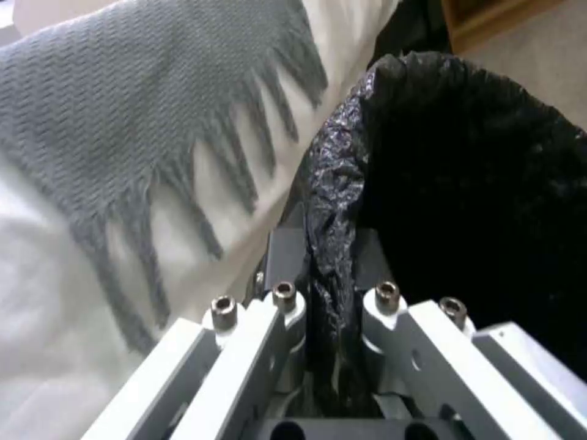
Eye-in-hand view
Looking at the bin seen at (x=465, y=183) and the surface at (x=89, y=376), the one further back is the surface at (x=89, y=376).
Looking at the surface at (x=118, y=246) and the surface at (x=249, y=93), the one further back is the surface at (x=249, y=93).
Looking at the surface at (x=350, y=183) and the surface at (x=77, y=296), the one further back is the surface at (x=77, y=296).
Looking at the surface at (x=21, y=314) and the surface at (x=567, y=42), the one further back is the surface at (x=567, y=42).
Between the bin seen at (x=465, y=183) and the surface at (x=89, y=376), the distance is 27.8 centimetres.
